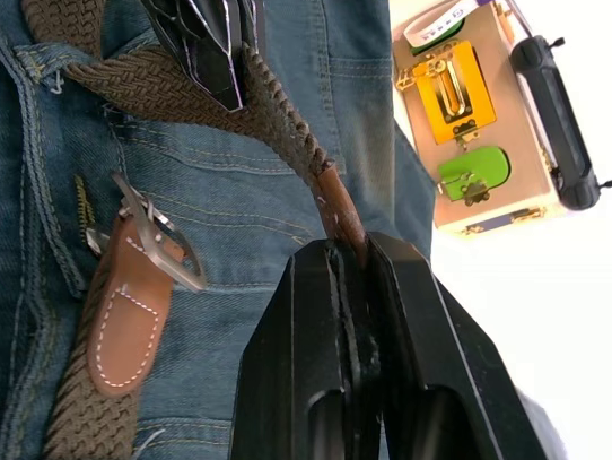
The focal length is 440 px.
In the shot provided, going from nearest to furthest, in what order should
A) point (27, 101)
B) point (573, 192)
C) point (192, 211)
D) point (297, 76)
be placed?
1. point (27, 101)
2. point (192, 211)
3. point (297, 76)
4. point (573, 192)

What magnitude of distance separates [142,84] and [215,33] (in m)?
0.049

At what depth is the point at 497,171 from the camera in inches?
19.82

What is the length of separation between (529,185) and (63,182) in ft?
1.565

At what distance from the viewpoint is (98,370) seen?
13.8 centimetres

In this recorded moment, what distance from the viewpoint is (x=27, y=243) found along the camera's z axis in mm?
145

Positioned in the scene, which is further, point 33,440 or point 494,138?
point 494,138

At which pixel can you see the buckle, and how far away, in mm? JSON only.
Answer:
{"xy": [149, 237], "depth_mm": 156}

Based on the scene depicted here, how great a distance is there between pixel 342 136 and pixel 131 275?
0.246 metres

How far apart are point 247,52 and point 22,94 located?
89mm

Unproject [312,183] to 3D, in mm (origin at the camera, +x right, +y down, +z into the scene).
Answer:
(1, -10, 98)

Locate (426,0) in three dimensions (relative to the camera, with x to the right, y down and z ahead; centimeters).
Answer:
(14.1, -26.9, 51.5)

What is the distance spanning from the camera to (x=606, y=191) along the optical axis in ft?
1.827

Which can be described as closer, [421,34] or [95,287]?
[95,287]

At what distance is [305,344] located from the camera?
0.061 m

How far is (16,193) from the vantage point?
148mm

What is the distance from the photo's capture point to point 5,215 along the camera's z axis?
0.143 metres

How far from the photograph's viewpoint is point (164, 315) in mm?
161
